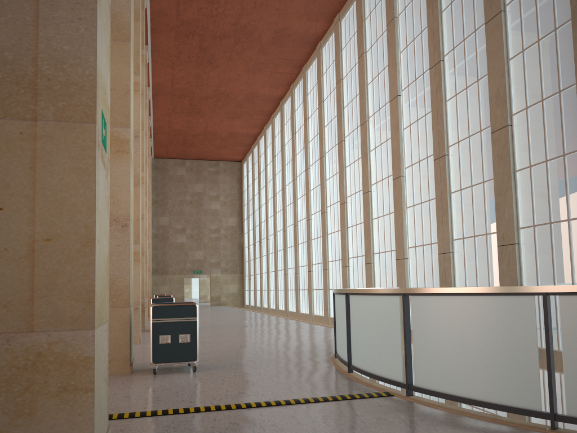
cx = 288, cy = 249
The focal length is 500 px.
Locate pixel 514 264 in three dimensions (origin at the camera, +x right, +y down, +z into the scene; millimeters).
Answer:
(6537, 431, 14408)

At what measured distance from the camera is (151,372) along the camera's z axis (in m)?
11.2

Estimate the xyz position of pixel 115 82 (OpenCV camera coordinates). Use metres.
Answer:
(-4.02, -3.86, 11.57)

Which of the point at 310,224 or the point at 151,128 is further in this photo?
the point at 151,128

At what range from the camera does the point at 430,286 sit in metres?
19.1

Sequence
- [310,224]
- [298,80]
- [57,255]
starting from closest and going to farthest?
[57,255] < [310,224] < [298,80]

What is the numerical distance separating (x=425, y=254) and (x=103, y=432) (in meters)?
15.8

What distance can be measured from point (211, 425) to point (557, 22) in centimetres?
1319

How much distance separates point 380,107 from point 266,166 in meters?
24.5

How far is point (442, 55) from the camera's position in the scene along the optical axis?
59.6 ft

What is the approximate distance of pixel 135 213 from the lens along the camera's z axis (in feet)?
58.4

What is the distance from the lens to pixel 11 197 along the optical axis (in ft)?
15.8

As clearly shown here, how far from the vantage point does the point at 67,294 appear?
4854 mm

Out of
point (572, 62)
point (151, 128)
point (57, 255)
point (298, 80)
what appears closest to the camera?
point (57, 255)

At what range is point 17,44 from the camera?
4953 mm

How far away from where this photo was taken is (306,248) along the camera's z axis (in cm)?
3491

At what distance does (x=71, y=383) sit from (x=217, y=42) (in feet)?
99.1

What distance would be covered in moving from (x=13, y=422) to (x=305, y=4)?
2751cm

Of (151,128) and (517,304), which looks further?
(151,128)

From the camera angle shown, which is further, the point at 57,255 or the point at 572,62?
the point at 572,62

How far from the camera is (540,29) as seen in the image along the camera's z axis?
13610 mm

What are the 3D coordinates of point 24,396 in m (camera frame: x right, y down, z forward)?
(-2.48, 1.38, 4.68)

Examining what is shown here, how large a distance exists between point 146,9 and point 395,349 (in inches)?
1027
